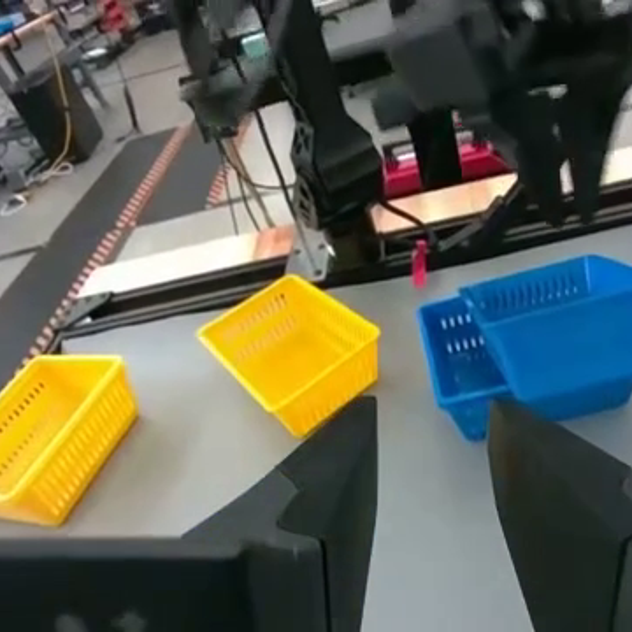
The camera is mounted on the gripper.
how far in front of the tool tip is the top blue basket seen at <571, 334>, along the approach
The top blue basket seen at <571, 334> is 24.3 centimeters ahead.

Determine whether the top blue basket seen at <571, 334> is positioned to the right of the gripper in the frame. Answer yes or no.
Yes

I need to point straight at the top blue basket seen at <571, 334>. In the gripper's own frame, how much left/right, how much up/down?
The alignment correction needed for the top blue basket seen at <571, 334> in the gripper's own frame is 11.0 centimeters to the right and 7.6 centimeters down.

